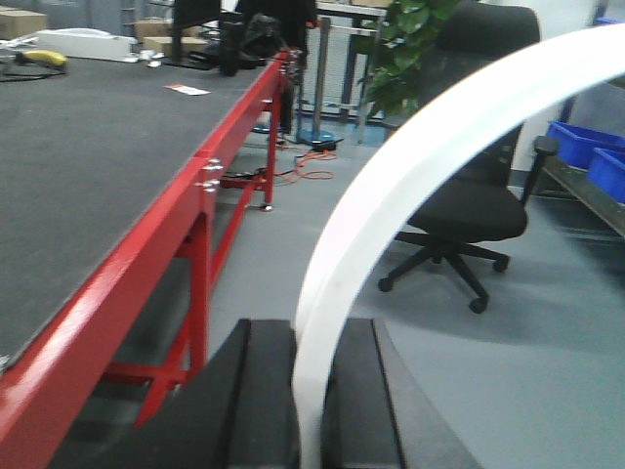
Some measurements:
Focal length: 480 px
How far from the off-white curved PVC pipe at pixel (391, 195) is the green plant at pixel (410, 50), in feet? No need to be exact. 10 feet
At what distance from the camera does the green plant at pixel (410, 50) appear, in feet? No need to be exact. 10 feet
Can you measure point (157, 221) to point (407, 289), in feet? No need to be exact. 5 feet
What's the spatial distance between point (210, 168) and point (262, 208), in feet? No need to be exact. 5 feet
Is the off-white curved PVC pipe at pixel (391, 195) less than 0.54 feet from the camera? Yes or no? yes
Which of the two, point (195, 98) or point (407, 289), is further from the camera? point (407, 289)
